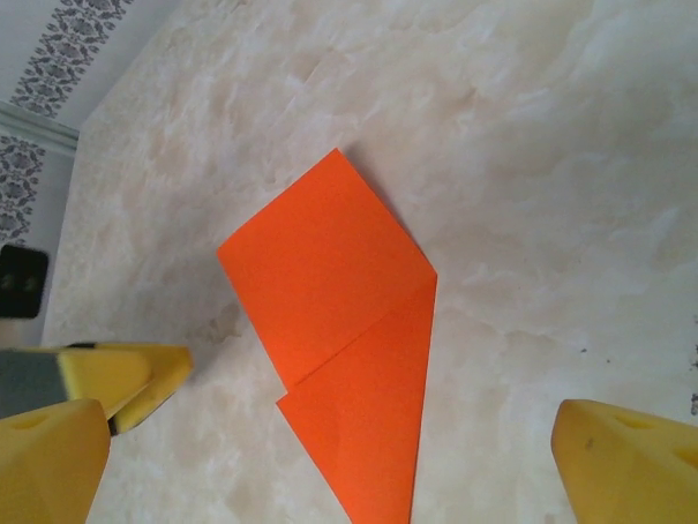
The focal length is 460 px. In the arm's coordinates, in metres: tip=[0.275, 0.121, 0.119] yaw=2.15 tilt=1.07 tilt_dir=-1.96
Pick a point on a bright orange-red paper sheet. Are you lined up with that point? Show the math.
Bright orange-red paper sheet: pixel (335, 286)
Spot straight below the gripper: (546, 420)
Offset right in the picture ≈ -0.090 m
Offset up in the picture ≈ 0.066 m
Picture right, in the arm's axes = (cos(yaw), sin(yaw)) = (cos(2.15), sin(2.15)) = (-0.547, 0.837)
Picture up, in the arm's axes = (-sin(yaw), cos(yaw)) = (-0.837, -0.547)
Move = offset right × picture right + offset up × picture up = -0.090 × (-0.547, 0.837) + 0.066 × (-0.837, -0.547) = (-0.006, -0.111) m
Target = tip + move = (0.275, 0.121) + (-0.006, -0.111) = (0.269, 0.010) m
Length of the move = √((-0.006)² + (-0.111)²) = 0.111 m
Lined up (within 0.02 m)? 0.111 ≥ 0.02, so no
